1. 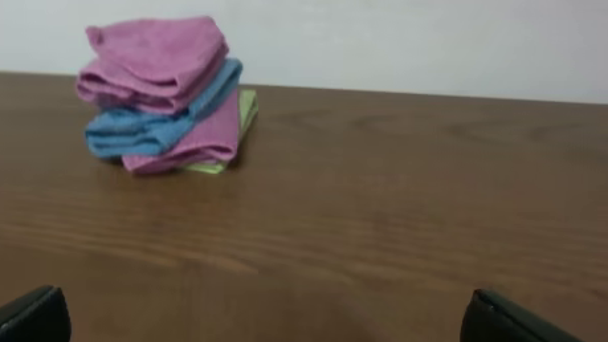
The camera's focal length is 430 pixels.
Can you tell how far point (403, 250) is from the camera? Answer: 35.4 cm
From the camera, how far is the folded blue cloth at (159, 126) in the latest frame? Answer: 38.4 cm
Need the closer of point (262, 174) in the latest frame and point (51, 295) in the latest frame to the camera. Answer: point (51, 295) in the latest frame
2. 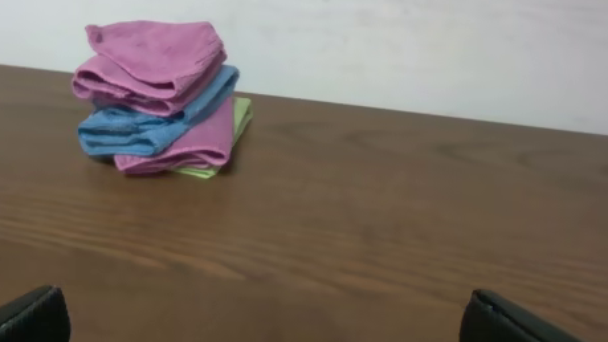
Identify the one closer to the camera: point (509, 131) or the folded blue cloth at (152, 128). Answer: the folded blue cloth at (152, 128)
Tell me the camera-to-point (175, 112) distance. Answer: 38.5 cm
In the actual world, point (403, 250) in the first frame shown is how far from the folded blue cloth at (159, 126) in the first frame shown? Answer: 23.7 cm
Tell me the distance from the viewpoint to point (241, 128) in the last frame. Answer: 50.9 cm
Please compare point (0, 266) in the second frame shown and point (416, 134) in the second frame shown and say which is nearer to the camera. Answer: point (0, 266) in the second frame shown
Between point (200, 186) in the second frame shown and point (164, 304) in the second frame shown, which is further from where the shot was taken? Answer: point (200, 186) in the second frame shown
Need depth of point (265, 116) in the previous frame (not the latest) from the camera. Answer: 53.1 cm
